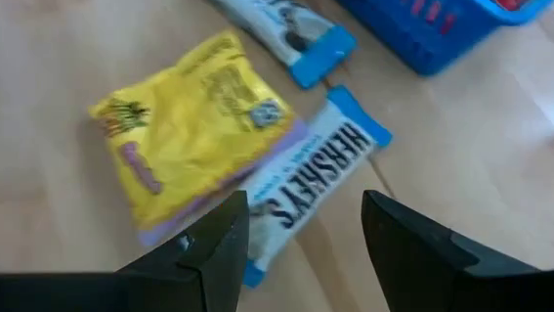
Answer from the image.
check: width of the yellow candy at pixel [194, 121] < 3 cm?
Nope

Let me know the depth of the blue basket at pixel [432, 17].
12.0 cm, roughly.

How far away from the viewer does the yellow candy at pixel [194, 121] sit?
The depth is 12.4 cm.

